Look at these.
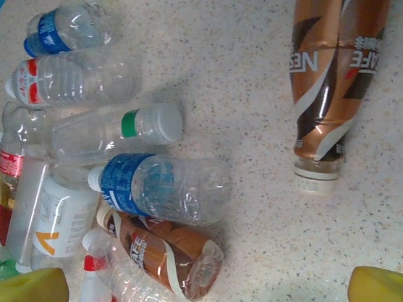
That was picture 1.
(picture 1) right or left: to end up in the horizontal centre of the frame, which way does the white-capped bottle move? Right.
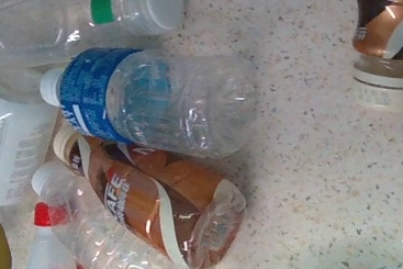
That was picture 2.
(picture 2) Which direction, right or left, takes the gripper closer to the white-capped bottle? Left.
